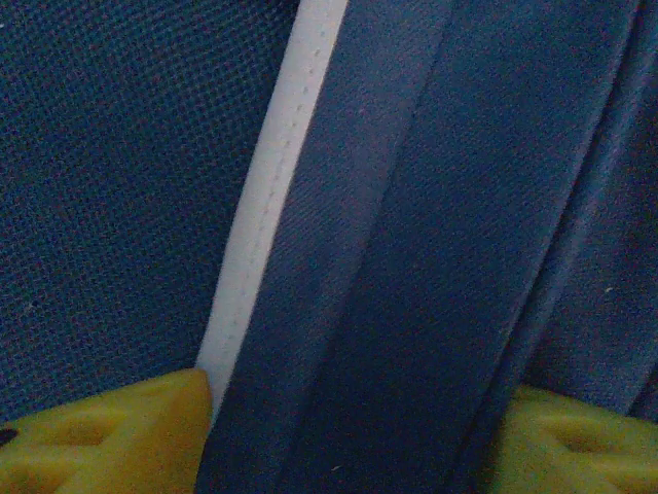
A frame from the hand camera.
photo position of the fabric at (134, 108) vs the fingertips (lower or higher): Higher
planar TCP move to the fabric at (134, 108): Left: 4.4 centimetres, up: 6.0 centimetres
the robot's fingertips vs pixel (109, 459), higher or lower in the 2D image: Higher
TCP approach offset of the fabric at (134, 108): 2.2 centimetres
